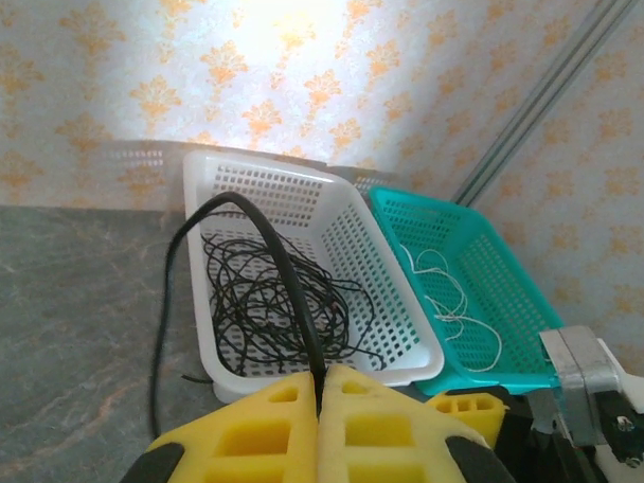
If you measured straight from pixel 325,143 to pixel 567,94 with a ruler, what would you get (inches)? 17.3 inches
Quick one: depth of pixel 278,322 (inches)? 20.5 inches
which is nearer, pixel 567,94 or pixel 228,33 pixel 228,33
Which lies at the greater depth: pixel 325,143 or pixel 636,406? pixel 325,143
